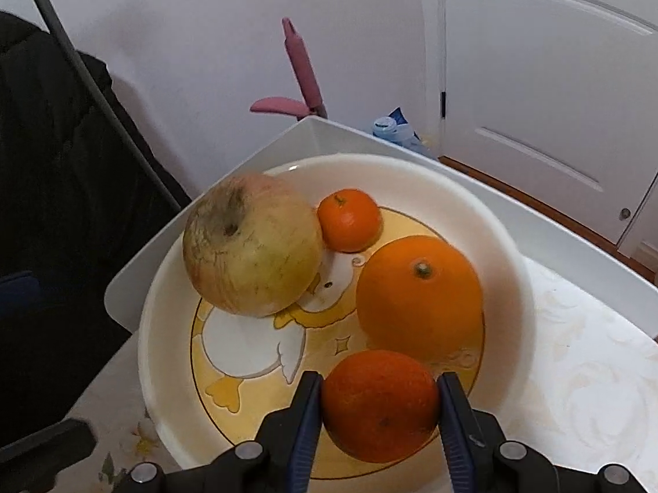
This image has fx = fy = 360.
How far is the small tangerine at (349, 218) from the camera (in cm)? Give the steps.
True span ≈ 3.5 cm
Endpoints: (342, 189), (359, 253)
Apparent span = √((359 − 342)² + (253 − 189)²) = 66 px
Depth = focal length × true span ÷ apparent span = 360 × 3.5 ÷ 66 = 19.1 cm
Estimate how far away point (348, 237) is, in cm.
18.5
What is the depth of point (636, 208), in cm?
88.2
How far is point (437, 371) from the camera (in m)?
0.16
